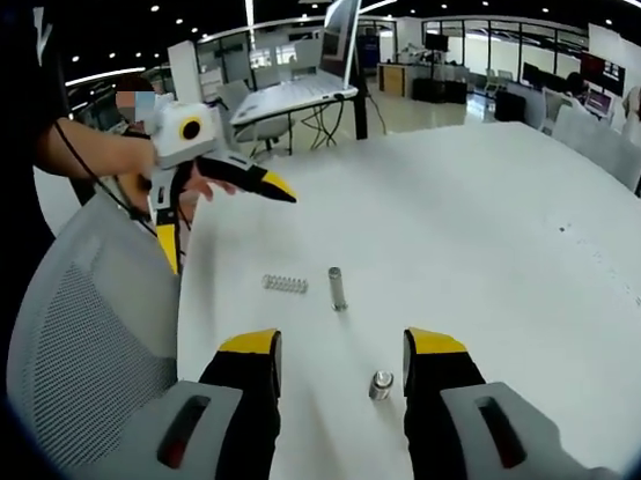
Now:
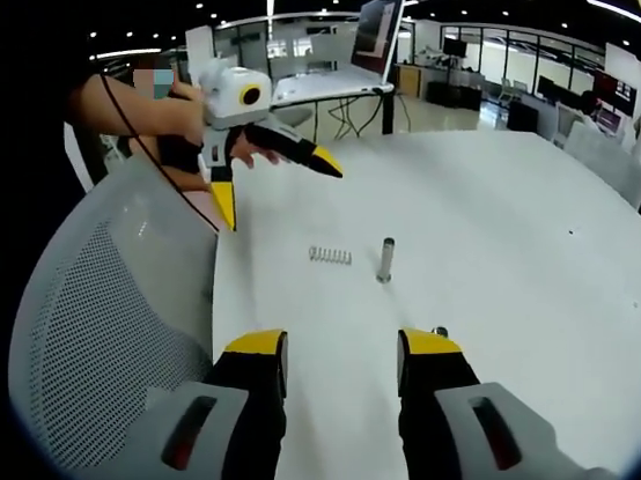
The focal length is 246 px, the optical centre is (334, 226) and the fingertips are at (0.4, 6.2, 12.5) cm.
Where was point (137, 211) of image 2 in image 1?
[106, 246]
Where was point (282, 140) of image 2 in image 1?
[233, 169]
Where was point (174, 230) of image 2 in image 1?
[141, 262]
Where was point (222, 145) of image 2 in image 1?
[169, 185]
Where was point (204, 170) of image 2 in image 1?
[152, 213]
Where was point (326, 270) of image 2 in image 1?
[281, 299]
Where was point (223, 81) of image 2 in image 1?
[164, 118]
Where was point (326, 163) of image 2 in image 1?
[278, 189]
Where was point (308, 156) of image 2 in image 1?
[258, 184]
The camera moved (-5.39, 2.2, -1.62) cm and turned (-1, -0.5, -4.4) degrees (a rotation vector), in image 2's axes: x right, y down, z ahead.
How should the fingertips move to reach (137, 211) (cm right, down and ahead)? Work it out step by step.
In image 1: (106, 246)
Lens distortion: too large to triangulate
Depth by eye ≈ 20.9 cm
Right of the camera ≈ -22.0 cm
Down from the camera ≈ -1.8 cm
Offset = (right, down, depth) - fingertips = (-22.0, -1.8, 20.9) - (0.4, 6.2, 12.5) = (-22.4, -8.0, 8.4) cm
Between the fingers? no
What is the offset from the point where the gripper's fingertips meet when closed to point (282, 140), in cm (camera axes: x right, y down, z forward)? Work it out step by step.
In image 1: (233, 169)
Lens distortion: too large to triangulate
Depth by eye ≈ 29.1 cm
Right of the camera ≈ -6.4 cm
Down from the camera ≈ -10.9 cm
Offset = (right, down, depth) - fingertips = (-6.4, -10.9, 29.1) - (0.4, 6.2, 12.5) = (-6.8, -17.1, 16.6) cm
Between the fingers? no
